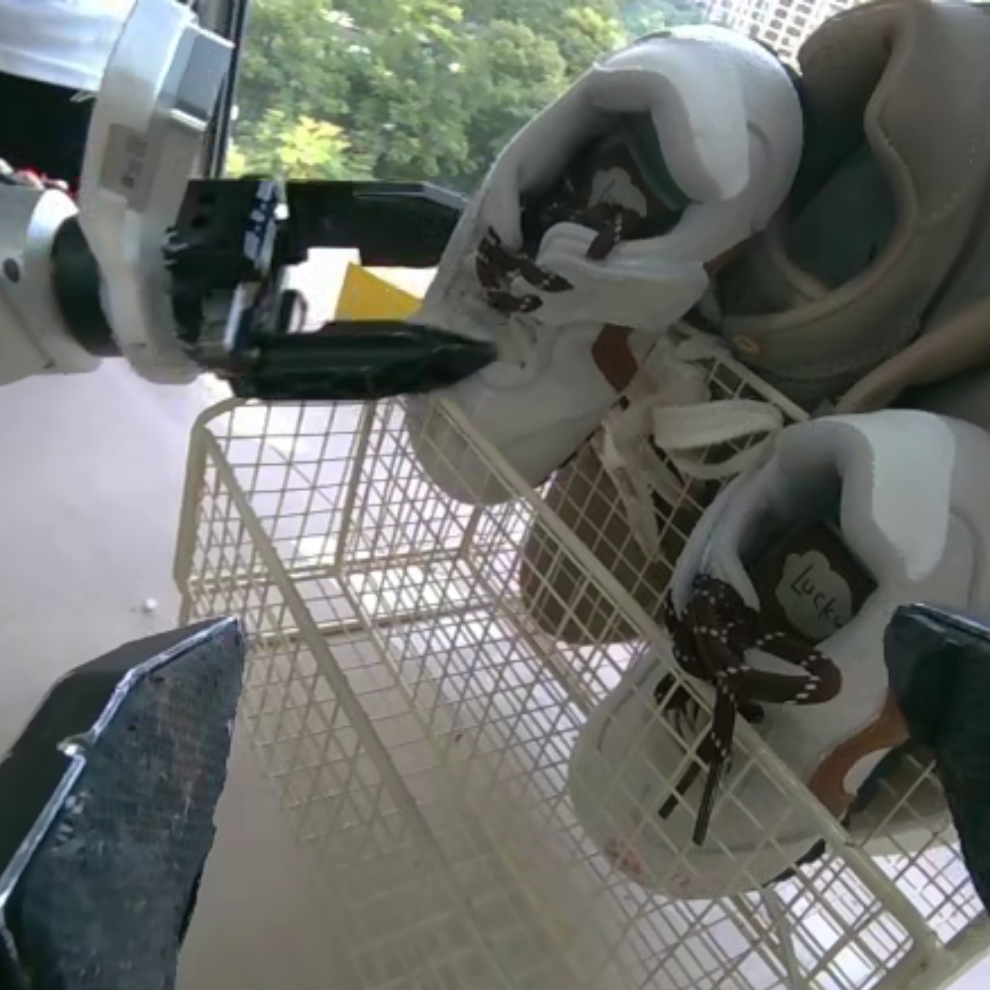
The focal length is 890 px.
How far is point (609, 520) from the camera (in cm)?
30.6
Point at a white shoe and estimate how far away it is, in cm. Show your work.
Position in the image: (591, 238)
Opposite edges: (504, 149), (692, 305)
Apparent size = sqrt((692 - 504)^2 + (305 - 149)^2) = 244 px
True size: about 6.7 cm
Distance = focal length * true size / apparent size = 890 * 6.7 / 244 = 24.4 cm
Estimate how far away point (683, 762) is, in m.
0.208
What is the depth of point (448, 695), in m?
0.363
